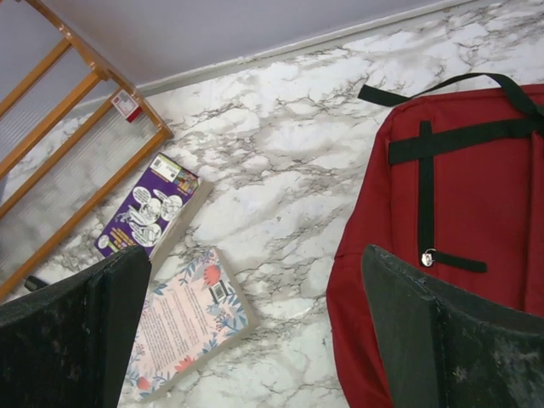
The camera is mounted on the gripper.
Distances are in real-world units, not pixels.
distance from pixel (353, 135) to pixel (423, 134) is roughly 6 inches
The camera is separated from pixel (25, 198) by 30 inches.
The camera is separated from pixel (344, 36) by 24 inches.
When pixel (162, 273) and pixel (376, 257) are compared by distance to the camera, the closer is pixel (376, 257).
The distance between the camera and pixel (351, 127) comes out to 21 inches.
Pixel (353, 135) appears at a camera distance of 21 inches.
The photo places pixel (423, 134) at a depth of 16 inches.
